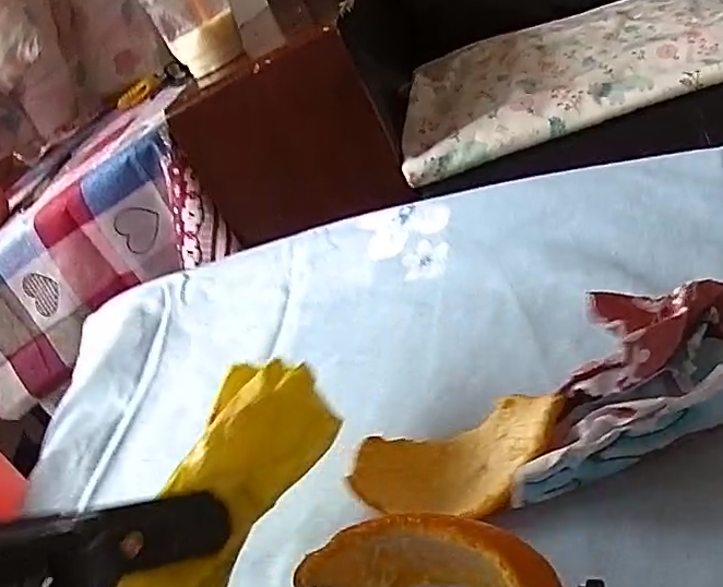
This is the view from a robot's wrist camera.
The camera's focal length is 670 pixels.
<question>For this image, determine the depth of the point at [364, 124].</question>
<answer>23.8 inches.</answer>
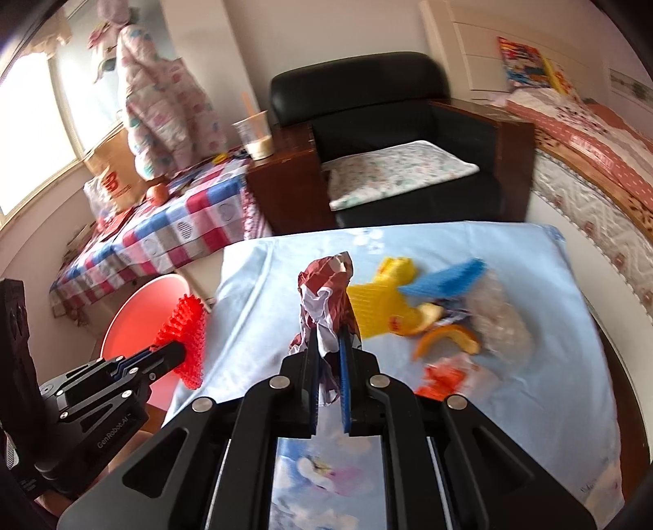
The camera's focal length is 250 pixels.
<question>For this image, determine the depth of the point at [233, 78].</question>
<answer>33.1 inches.</answer>
